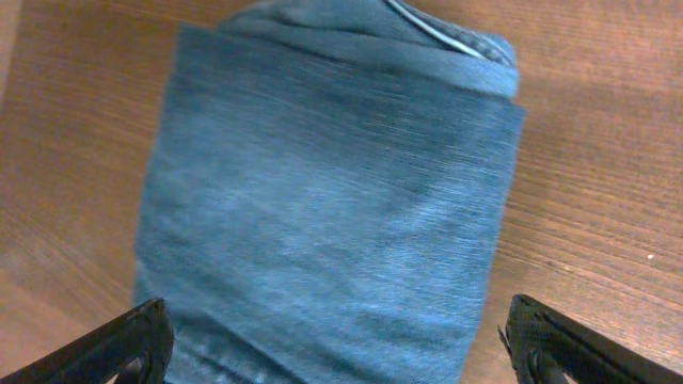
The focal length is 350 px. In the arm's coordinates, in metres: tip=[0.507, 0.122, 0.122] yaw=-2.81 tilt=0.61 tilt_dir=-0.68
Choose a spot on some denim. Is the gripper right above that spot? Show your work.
Denim: at (368, 228)
Going straight down, the gripper lands at: (396, 270)
Offset right in the picture ~ -0.014 m
Offset up in the picture ~ 0.021 m
Picture right, in the arm's axes = (cos(yaw), sin(yaw)) = (cos(-2.81), sin(-2.81)) = (-0.946, -0.326)
Picture up, in the arm's axes = (-sin(yaw), cos(yaw)) = (0.326, -0.946)
Move = offset right * picture right + offset up * picture up = -0.014 * (-0.946, -0.326) + 0.021 * (0.326, -0.946) = (0.020, -0.015) m
New position = tip + move = (0.507, 0.122) + (0.020, -0.015) = (0.527, 0.107) m
Length of the move = sqrt(0.020**2 + (-0.015)**2) = 0.025 m
Lined up (within 0.02 m)? 0.025 >= 0.02, so no
